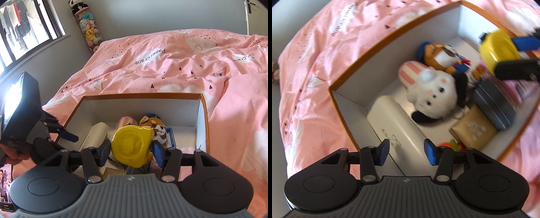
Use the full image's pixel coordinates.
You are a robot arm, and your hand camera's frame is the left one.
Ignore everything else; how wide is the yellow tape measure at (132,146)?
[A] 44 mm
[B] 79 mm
A
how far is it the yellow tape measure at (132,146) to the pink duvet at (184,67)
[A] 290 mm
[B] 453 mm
B
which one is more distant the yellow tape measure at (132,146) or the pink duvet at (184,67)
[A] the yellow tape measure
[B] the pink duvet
B
